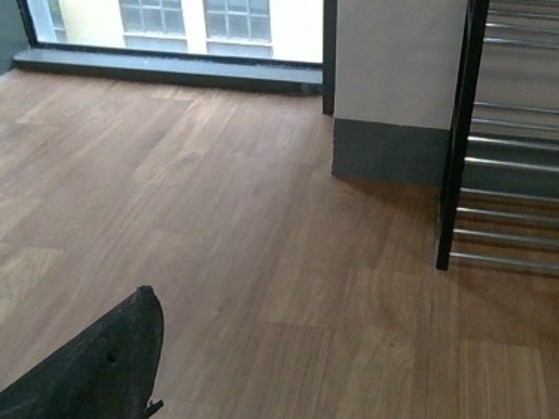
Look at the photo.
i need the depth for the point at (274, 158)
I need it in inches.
It's 46.2 inches away.

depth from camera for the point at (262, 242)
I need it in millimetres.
About 959 millimetres from the camera.

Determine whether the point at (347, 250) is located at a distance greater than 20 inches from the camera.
Yep

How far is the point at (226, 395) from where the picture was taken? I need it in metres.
It's roughly 0.729 metres from the lens.

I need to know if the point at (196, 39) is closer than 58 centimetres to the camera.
Nope

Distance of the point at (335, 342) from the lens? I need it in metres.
The point at (335, 342) sits about 0.778 metres away.

